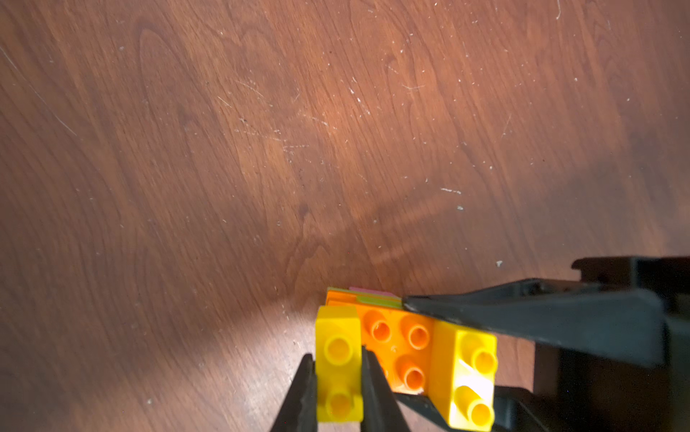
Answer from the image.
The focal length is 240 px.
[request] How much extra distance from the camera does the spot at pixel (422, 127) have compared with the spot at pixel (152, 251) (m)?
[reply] The gap is 0.048 m.
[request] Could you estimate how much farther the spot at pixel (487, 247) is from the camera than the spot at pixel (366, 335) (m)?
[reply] 0.090 m behind.
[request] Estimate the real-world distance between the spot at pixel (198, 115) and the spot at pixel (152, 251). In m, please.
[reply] Just about 0.084 m.
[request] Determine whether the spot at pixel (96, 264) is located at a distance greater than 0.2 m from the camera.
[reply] No.
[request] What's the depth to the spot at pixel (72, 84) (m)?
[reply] Roughly 0.141 m from the viewpoint.
